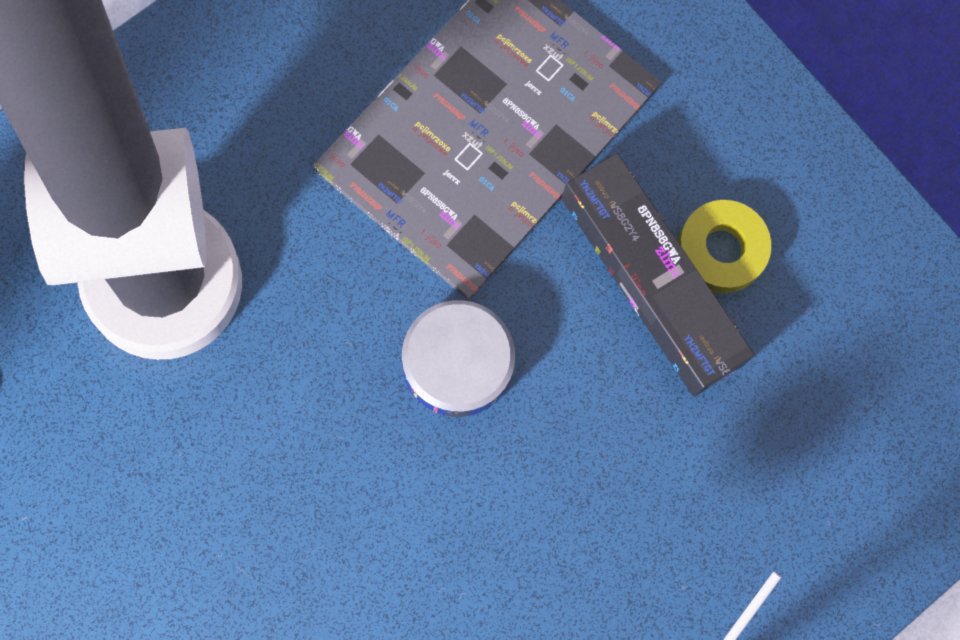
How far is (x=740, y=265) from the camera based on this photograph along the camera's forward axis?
47.59 inches

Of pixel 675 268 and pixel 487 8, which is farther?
pixel 487 8

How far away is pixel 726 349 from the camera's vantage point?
1.17m

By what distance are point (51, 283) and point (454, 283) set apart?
12.93 inches

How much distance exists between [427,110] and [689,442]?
33.1 cm

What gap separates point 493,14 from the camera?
125.7cm

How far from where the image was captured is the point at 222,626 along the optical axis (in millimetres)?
1146

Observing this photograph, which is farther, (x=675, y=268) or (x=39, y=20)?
(x=675, y=268)

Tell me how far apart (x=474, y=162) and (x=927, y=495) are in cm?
43.4

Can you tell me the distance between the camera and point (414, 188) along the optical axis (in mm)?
1220

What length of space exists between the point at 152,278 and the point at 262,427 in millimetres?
172

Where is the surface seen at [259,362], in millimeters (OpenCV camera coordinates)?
(-169, 32, 1192)

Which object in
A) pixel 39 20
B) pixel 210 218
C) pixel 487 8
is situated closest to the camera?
pixel 39 20

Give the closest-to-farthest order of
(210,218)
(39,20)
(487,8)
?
1. (39,20)
2. (210,218)
3. (487,8)

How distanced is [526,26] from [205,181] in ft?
0.94

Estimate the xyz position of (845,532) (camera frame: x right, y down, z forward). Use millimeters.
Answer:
(277, 161, 1184)

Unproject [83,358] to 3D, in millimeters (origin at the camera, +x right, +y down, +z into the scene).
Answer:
(-302, 29, 1186)

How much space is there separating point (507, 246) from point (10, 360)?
15.30 inches

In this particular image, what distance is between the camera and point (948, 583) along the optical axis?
46.41 inches

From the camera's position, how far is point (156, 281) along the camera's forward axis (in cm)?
107.2

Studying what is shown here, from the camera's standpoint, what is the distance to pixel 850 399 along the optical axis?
120.8 centimetres

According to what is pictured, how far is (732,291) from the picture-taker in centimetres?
122.0

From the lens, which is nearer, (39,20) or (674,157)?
(39,20)
